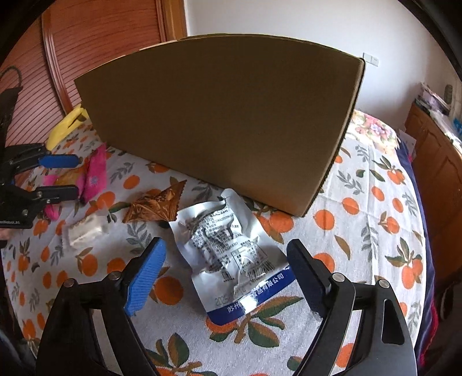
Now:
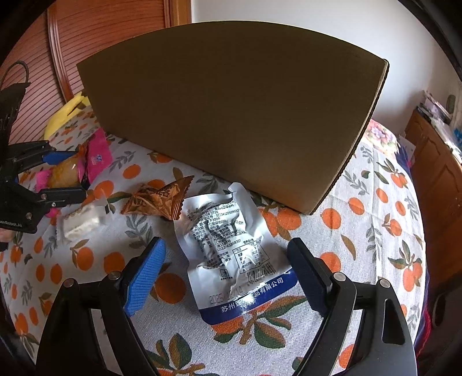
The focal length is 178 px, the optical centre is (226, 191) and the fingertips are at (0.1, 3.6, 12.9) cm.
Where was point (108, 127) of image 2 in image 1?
[108, 139]
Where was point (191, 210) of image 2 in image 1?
[188, 220]
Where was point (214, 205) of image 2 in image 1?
[210, 213]
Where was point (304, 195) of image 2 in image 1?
[295, 197]
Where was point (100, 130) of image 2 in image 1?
[100, 142]
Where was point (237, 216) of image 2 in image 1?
[232, 220]
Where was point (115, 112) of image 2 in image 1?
[112, 126]
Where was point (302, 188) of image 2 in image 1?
[292, 191]
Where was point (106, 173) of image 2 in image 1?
[107, 184]
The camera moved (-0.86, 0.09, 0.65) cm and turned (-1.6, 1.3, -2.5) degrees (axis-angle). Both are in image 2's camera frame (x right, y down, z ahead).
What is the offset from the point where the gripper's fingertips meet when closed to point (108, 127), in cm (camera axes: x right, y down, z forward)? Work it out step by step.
Same point in image 1: (108, 139)
Lens distortion: too large to triangulate
Estimated depth ≈ 19.8 cm
Right of the camera ≈ -16.5 cm
Down from the camera ≈ -9.0 cm
From the fingertips = (right, down, depth) - fingertips = (-16.5, -9.0, 19.8) - (0.1, 3.6, 12.9) = (-16.6, -12.6, 6.9) cm
Between the fingers? no
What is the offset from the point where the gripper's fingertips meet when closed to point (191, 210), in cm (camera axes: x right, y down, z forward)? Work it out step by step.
Same point in image 1: (188, 220)
Lens distortion: small
With the camera's turn undone = (188, 220) rotated by (1.6, -1.3, 2.5) degrees = (183, 213)
Parallax in x = 183 - 191 = -8 px, too small to triangulate
Estimated depth ≈ 11.4 cm
Right of the camera = (x - centre x) · depth / focal length = (191 - 226) · 11.4 / 178 = -2.2 cm
Down from the camera = (y - centre y) · depth / focal length = (210 - 191) · 11.4 / 178 = 1.2 cm
From the fingertips = (right, down, depth) - fingertips = (-2.2, 1.2, 11.4) - (0.1, 3.6, 12.9) = (-2.3, -2.4, -1.5) cm
Between the fingers? no
